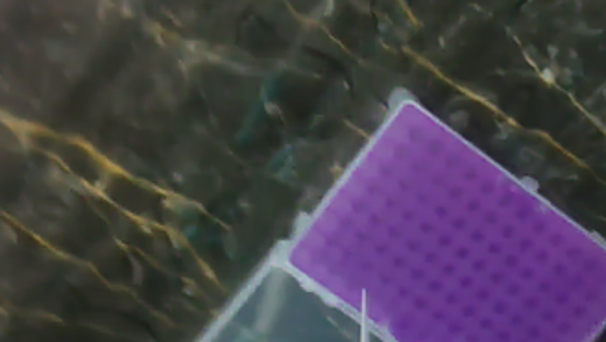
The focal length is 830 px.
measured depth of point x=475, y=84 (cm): 35.5
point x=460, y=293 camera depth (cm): 33.1
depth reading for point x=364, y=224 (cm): 32.6
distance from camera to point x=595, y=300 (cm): 32.9
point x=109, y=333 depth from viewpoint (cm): 38.9
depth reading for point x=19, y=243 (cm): 38.1
